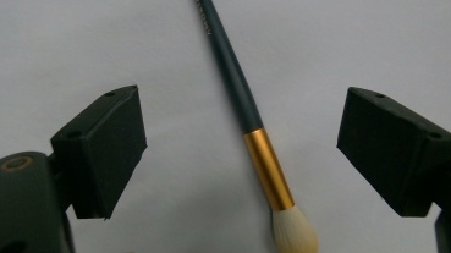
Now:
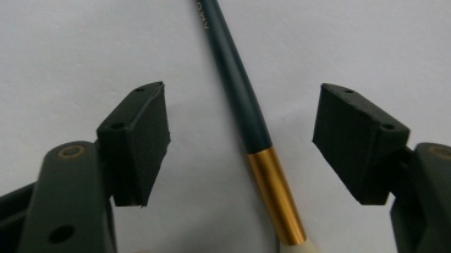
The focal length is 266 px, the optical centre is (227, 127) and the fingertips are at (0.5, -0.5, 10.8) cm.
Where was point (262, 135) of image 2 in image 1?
[255, 118]
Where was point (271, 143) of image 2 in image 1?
[263, 126]
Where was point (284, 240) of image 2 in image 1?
[276, 207]
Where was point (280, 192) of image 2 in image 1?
[271, 166]
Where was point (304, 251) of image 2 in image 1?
[293, 214]
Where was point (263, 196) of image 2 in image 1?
[257, 169]
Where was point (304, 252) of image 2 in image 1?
[293, 215]
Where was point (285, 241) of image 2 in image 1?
[277, 208]
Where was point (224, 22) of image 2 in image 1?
[223, 29]
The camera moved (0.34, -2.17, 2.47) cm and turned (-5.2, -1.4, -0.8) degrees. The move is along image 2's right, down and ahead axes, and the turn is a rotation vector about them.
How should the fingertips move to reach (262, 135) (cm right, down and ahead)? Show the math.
In image 1: (255, 118)
Lens distortion: small
With the camera's turn undone = (255, 118) rotated by (5.2, 1.4, 0.8) degrees = (262, 94)
Disparity in y = 94 - 135 = -41 px
Pixels from centre = 94 - 127 = -33 px
Depth = (focal length * move down - pixels from centre * move ahead) / disparity = (266 * (-2.17) - (-33) * 2.47) / (-41) = (-577.22 - (-81.51)) / (-41) = -495.71 / (-41) = 12.1 cm
Right of the camera = (x - centre x) * depth / focal length = (262 - 227) * 12.1 / 266 = 1.6 cm
Down from the camera = (y - centre y) * depth / focal length = (135 - 127) * 12.1 / 266 = 0.4 cm
Offset = (right, down, depth) - fingertips = (1.6, 0.4, 12.1) - (0.5, -0.5, 10.8) = (1.1, 0.9, 1.3) cm
Would the fingertips close on that exact spot? maybe
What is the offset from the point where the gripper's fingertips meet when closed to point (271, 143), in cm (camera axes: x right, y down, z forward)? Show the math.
In image 1: (263, 126)
Lens distortion: small
With the camera's turn undone = (263, 126) rotated by (5.2, 1.4, 0.8) degrees = (270, 102)
Disparity in y = 102 - 143 = -41 px
Pixels from centre = 102 - 127 = -25 px
Depth = (focal length * move down - pixels from centre * move ahead) / disparity = (266 * (-2.17) - (-25) * 2.47) / (-41) = (-577.22 - (-61.75)) / (-41) = -515.47 / (-41) = 12.6 cm
Right of the camera = (x - centre x) * depth / focal length = (271 - 227) * 12.6 / 266 = 2.1 cm
Down from the camera = (y - centre y) * depth / focal length = (143 - 127) * 12.6 / 266 = 0.8 cm
Offset = (right, down, depth) - fingertips = (2.1, 0.8, 12.6) - (0.5, -0.5, 10.8) = (1.6, 1.3, 1.8) cm
Would the fingertips close on that exact spot? maybe
